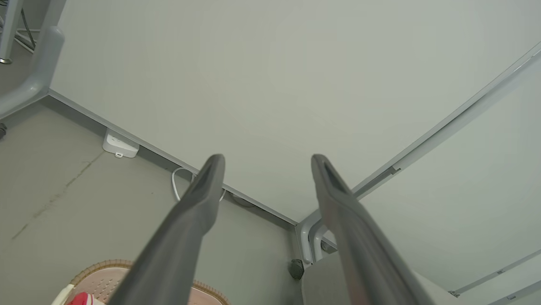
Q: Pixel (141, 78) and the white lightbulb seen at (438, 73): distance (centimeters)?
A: I can't spot any white lightbulb.
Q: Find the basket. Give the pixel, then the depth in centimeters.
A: (100, 265), 36.0 cm
